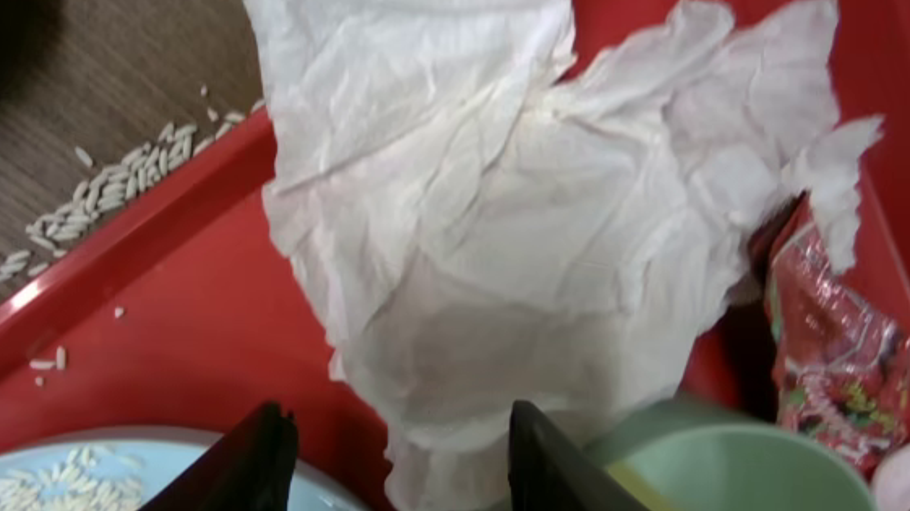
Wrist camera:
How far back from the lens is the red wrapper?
163 millimetres
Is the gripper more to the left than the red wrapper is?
yes
